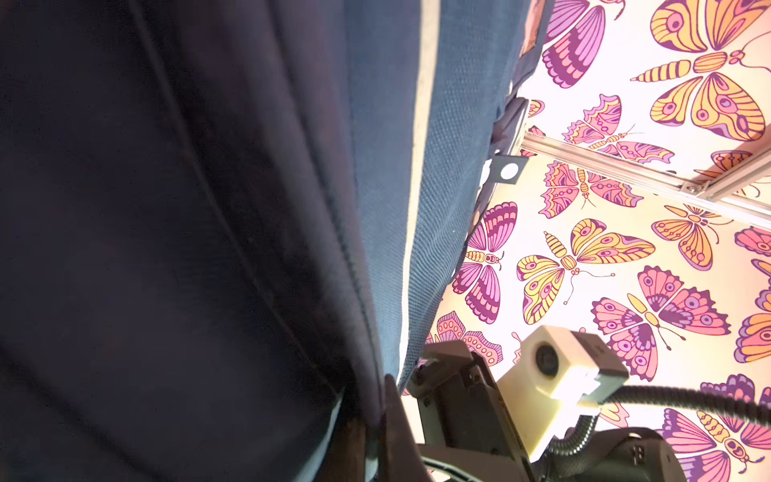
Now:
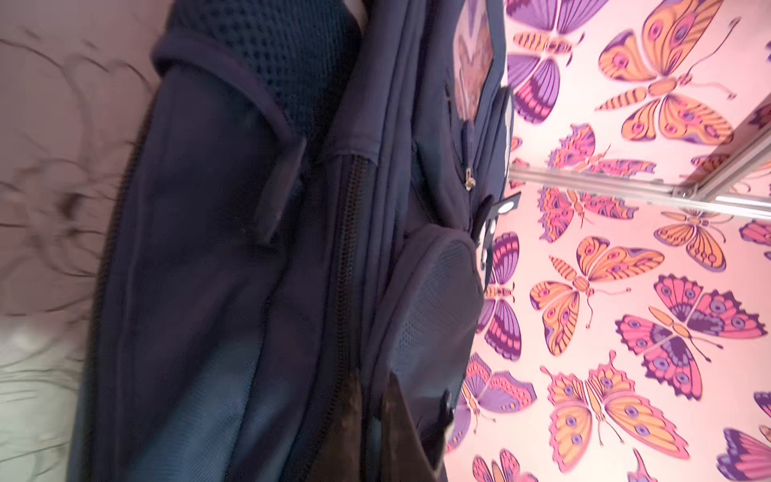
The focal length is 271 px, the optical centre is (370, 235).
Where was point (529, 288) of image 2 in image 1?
[517, 259]
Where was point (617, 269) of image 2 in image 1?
[607, 254]
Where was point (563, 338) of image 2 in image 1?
[540, 310]
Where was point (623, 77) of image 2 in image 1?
[672, 43]
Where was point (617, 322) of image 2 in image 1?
[594, 303]
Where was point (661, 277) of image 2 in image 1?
[647, 268]
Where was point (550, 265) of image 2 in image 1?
[543, 240]
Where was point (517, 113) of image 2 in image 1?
[546, 73]
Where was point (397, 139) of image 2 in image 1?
moved
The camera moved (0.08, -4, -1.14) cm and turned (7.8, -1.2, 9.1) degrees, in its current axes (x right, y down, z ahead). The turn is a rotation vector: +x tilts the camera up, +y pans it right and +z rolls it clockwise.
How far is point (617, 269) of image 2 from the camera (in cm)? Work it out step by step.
In image 1: (607, 254)
Lens distortion: small
Corrected for the turn = (607, 254) rotated by (-7.8, 1.2, -9.1) degrees = (623, 253)
Shift in y = 253 − 269 = -16 px
Pixels from centre = 253 − 235 = 18 px
Depth = (focal length × move down − pixels from centre × move ahead) / shift = (271 × (-4) − 18 × (-1.14)) / (-16) = (-1084 − (-20.52)) / (-16) = -1063.48 / (-16) = 66.5 cm
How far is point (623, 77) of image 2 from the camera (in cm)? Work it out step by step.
In image 1: (672, 43)
Lens distortion: small, but non-square pixels can throw off triangulation
Estimated depth ≈ 47.2 cm
